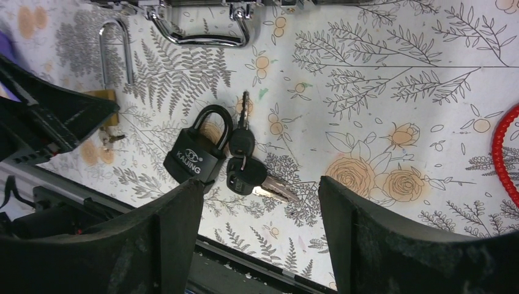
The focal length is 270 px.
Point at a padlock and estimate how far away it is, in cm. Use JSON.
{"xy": [195, 158], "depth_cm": 25.8}
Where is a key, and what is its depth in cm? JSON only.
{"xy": [242, 142], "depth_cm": 25.5}
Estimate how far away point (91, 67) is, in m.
0.344
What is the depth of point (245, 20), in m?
0.211
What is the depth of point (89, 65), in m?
0.345
